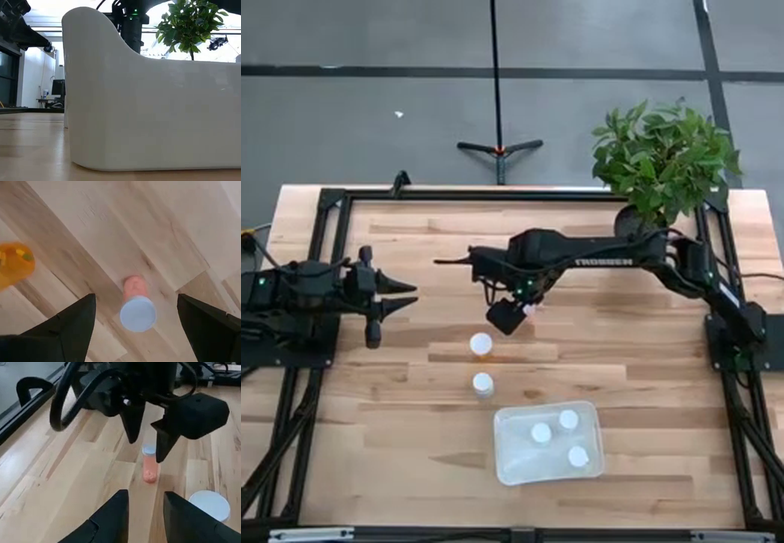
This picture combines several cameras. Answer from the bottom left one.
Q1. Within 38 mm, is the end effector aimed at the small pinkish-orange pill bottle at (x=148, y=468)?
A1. no

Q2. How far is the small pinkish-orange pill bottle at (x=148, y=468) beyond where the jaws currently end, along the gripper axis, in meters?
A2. roughly 0.241 m

